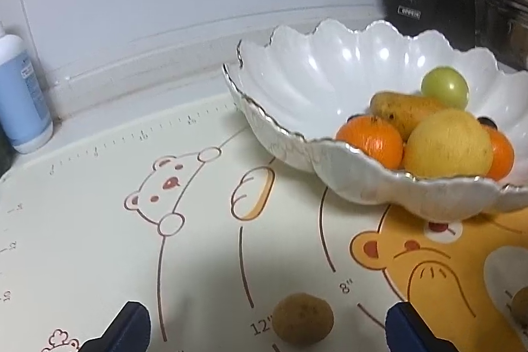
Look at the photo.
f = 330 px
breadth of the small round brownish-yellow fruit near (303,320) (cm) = 2.8
